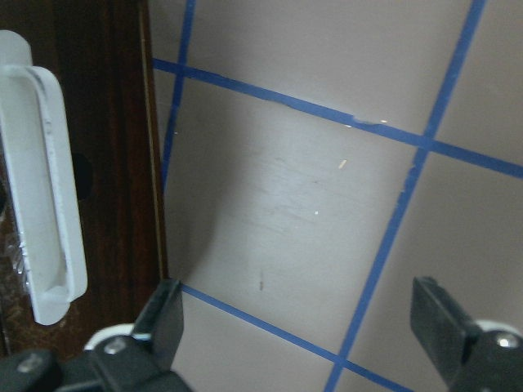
Check whether the white handle seen at <33, 124> sits less than 14 cm away from the jaw tips. nope
